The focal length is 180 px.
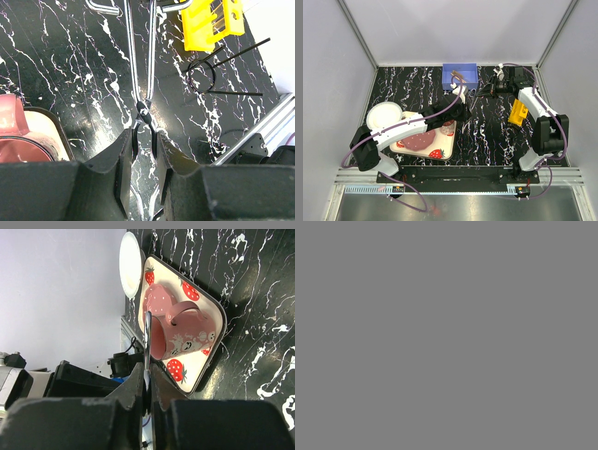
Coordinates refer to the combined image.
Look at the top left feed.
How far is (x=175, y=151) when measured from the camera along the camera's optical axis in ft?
0.323

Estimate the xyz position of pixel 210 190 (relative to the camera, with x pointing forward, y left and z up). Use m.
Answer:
(0.035, -0.012, -0.015)

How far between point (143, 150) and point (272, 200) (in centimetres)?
32.2

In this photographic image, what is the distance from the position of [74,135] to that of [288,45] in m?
0.602

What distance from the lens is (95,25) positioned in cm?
32.1

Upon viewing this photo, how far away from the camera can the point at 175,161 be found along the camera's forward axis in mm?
83

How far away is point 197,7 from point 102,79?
265mm

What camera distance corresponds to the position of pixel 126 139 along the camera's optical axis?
0.118 meters

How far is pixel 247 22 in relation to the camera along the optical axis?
493 mm

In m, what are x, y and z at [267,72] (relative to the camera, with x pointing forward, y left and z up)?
(0.517, -0.347, 0.116)

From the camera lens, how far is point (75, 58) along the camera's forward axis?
30.4cm

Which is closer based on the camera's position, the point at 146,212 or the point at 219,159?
the point at 146,212

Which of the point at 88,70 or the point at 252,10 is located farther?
the point at 252,10

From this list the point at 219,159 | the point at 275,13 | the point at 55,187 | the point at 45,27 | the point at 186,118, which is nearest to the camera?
the point at 55,187

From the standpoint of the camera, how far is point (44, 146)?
0.177 m

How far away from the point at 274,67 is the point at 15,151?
2.152 ft

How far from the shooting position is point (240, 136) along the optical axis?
17.96 inches
